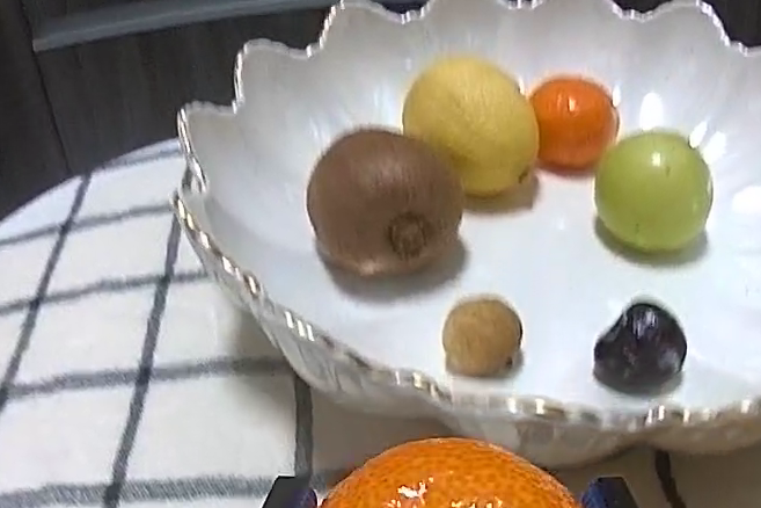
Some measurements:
Suppose the robot spins its wrist half a turn around the camera's viewing axis. Would the lemon then appear right or left of the dark cherry at (x=639, y=349)?
Answer: right
If claim one is that the longan is narrower than the green fruit at (x=655, y=193) and claim two is that the longan is wider than the green fruit at (x=655, y=193), which is mistaken, claim two or claim one?
Answer: claim two
To bring the green fruit at (x=655, y=193) into the middle of the view after focusing on the kiwi, should I tell the operator to pan left or right?
Answer: right
Which would take more wrapping paper to cover completely, the kiwi or the dark cherry at (x=639, y=349)?
Answer: the kiwi
If someone pokes the left side of the dark cherry at (x=639, y=349) from the camera's perspective, does it slide farther or closer with respect to the longan?
Answer: farther
A curtain drawn across the picture starting from the right side would cover which first, the green fruit at (x=655, y=193) or the longan?
Answer: the green fruit
